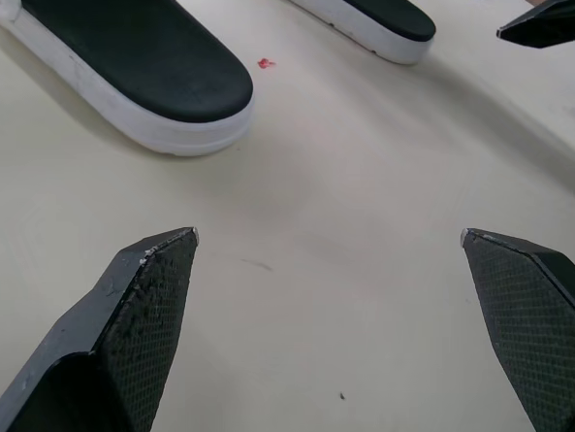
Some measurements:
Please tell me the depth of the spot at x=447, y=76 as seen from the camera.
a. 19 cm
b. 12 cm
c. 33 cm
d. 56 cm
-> c
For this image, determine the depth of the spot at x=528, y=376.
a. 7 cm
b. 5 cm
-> a
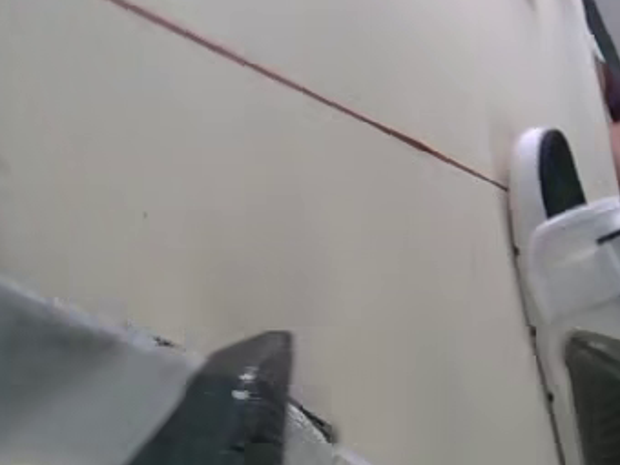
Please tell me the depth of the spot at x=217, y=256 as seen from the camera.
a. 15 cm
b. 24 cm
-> a
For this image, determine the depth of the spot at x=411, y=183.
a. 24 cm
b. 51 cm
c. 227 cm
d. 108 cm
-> a
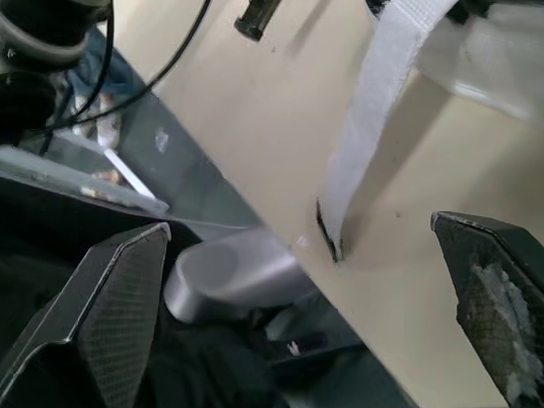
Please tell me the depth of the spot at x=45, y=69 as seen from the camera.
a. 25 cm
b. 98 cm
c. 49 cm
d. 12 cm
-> a
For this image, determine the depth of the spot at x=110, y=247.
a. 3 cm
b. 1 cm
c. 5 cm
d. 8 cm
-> d
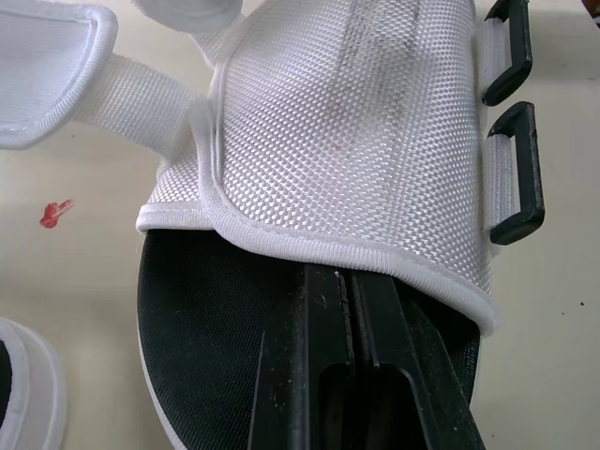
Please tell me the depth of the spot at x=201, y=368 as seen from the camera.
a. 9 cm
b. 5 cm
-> a
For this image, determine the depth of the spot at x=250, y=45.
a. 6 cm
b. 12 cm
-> b
